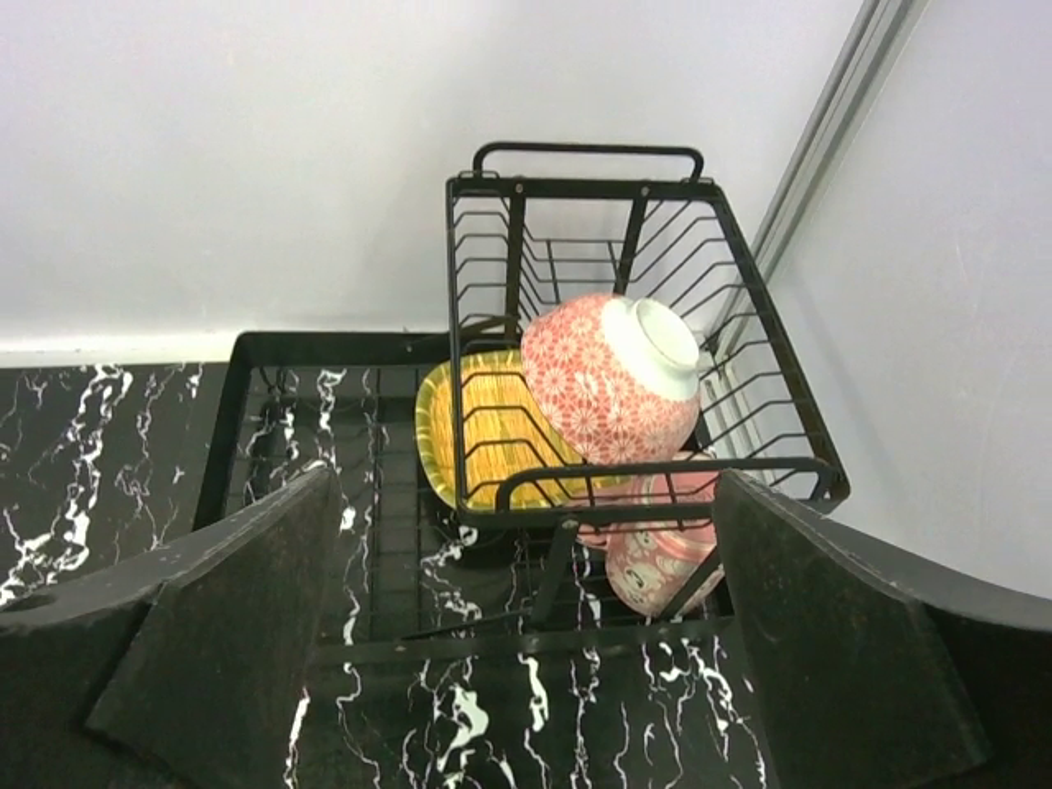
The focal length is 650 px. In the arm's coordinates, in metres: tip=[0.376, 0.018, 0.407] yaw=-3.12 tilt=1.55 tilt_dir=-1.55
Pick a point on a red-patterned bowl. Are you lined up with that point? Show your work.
Red-patterned bowl: at (609, 360)
Spot straight below the gripper: (490, 775)
Gap right in the image ≈ 0.050 m
Gap up in the image ≈ 0.143 m
Image right, in the arm's axes = (cos(yaw), sin(yaw)) = (cos(-3.12), sin(-3.12)) = (-1.000, -0.022)
Image up, in the arm's axes = (-sin(yaw), cos(yaw)) = (0.022, -1.000)
Move = gap right × image right + gap up × image up = 0.050 × (-1.000, -0.022) + 0.143 × (0.022, -1.000) = (-0.047, -0.144) m
New position = tip + move = (0.376, 0.018) + (-0.047, -0.144) = (0.329, -0.126) m
Distance to move = √((-0.047)² + (-0.144)²) = 0.151 m
Lined up (within 0.02 m)? 0.151 ≥ 0.02, so no
